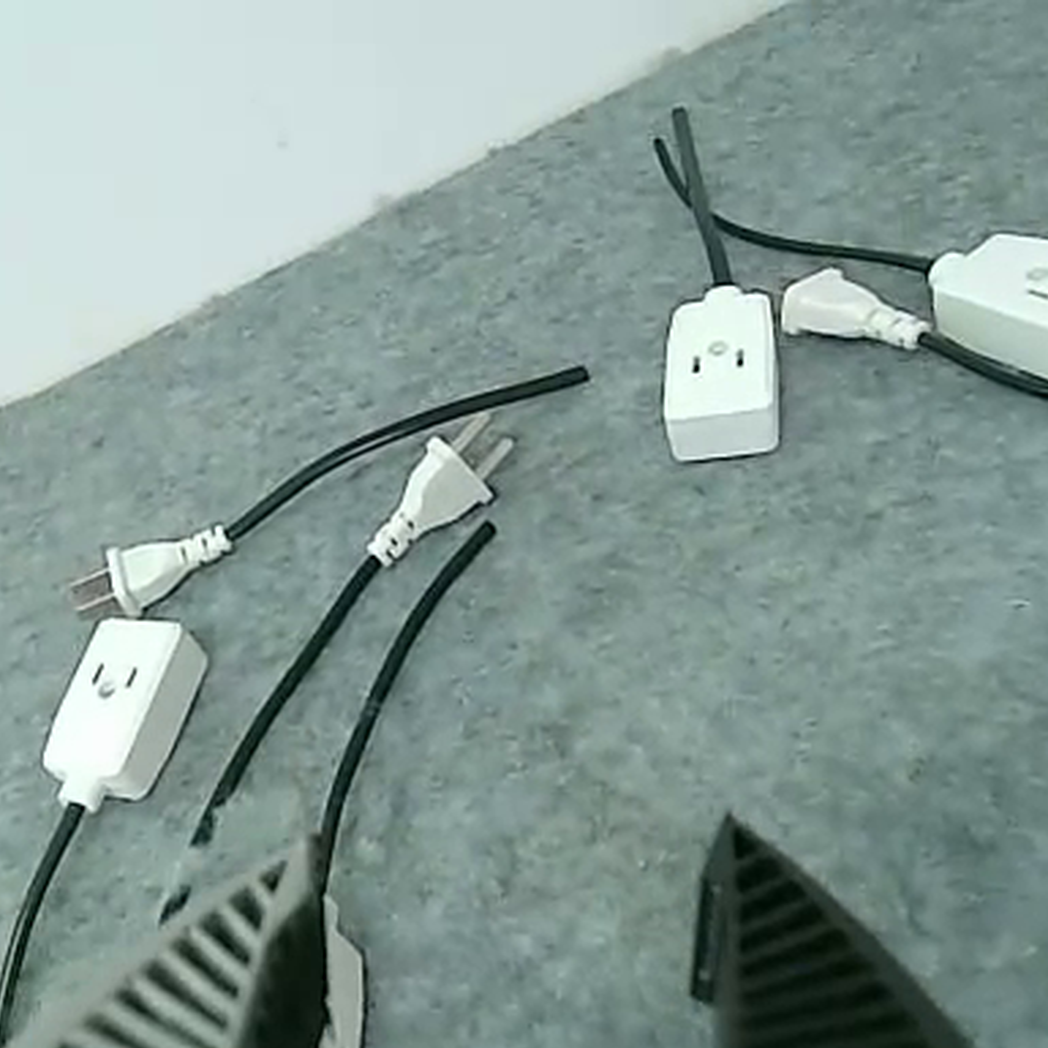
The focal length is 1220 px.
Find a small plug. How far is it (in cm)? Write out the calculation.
Location: (823, 306)
Edges: (785, 298), (915, 316)
Size in the image = √((915 − 785)² + (316 − 298)²) = 131 px
True size ≈ 3.6 cm
Depth = focal length × true size / size in the image = 1220 × 3.6 / 131 = 33.5 cm
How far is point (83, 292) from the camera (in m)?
0.47
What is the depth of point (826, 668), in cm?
29.7
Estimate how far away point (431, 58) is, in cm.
45.9
